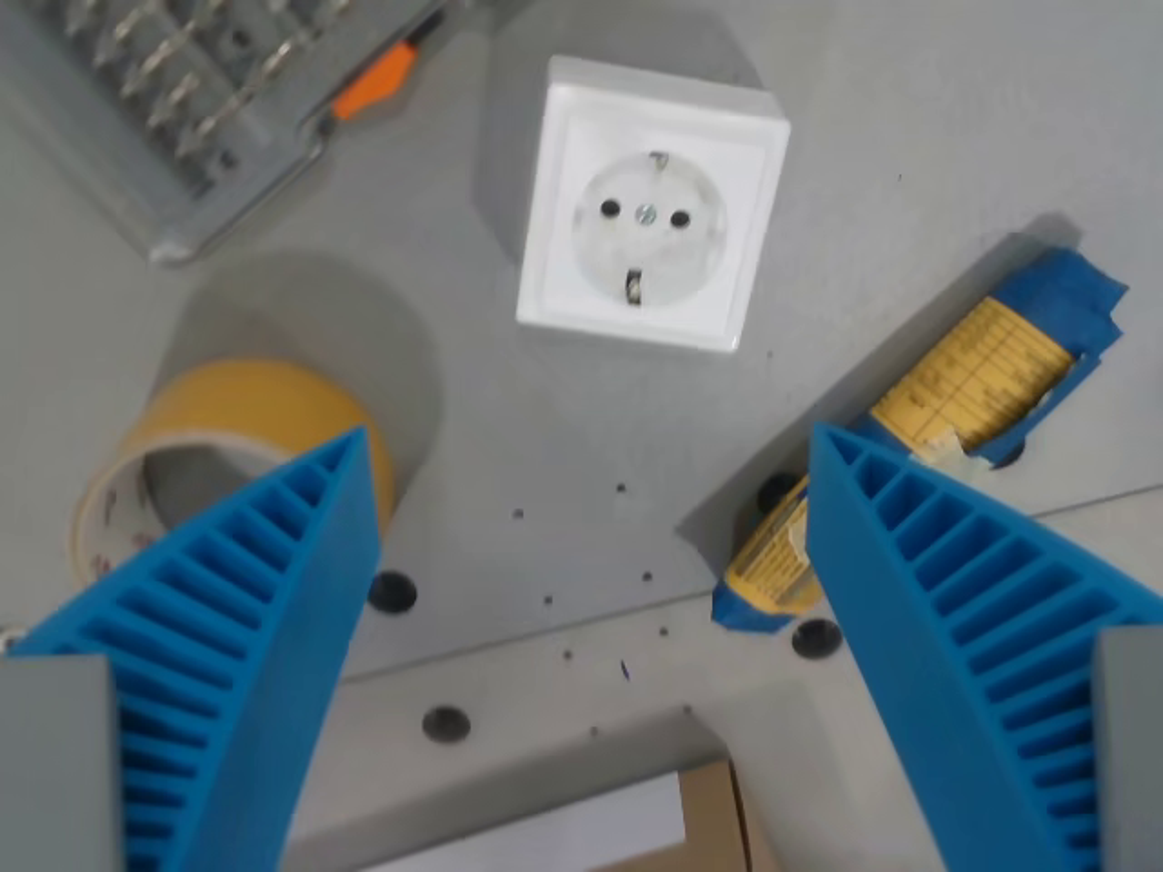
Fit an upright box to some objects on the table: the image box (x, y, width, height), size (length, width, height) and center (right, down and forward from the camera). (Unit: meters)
white power socket: [518, 56, 272, 296]; [0.063, 0.060, 0.050]; [0.017, -0.065, 0.301] m

